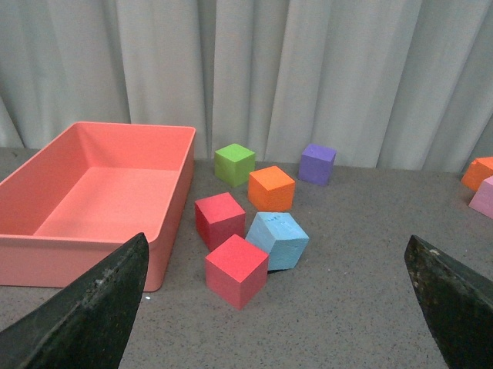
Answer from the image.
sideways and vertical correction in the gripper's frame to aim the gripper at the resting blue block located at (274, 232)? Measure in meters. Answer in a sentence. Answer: The sideways and vertical offset from the gripper's axis to the resting blue block located at (274, 232) is 0.030 meters right and 0.190 meters down.
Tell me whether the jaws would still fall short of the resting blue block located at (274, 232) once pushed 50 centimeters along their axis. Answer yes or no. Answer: No
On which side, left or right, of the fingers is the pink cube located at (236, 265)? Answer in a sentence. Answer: Compared with the jaws, the pink cube located at (236, 265) is off to the left.
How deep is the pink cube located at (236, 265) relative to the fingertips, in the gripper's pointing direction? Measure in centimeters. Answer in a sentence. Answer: Only counting the approach direction, the pink cube located at (236, 265) is forward of the fingertip plane by 20.4 centimeters.
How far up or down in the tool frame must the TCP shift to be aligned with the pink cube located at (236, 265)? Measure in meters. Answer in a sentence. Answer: The TCP, moving up or down in the gripper's own frame to center on the pink cube located at (236, 265), needs to go 0.202 meters down.
